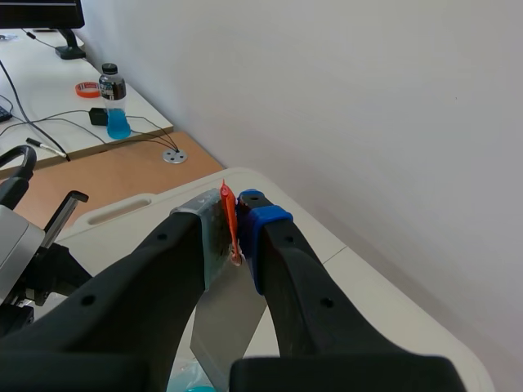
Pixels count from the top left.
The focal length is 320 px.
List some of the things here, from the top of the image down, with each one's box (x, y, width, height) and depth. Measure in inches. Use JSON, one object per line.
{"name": "clear plastic bottle", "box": [99, 63, 32, 77], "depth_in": 34.7}
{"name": "black power adapter", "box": [89, 108, 19, 18], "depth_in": 39.0}

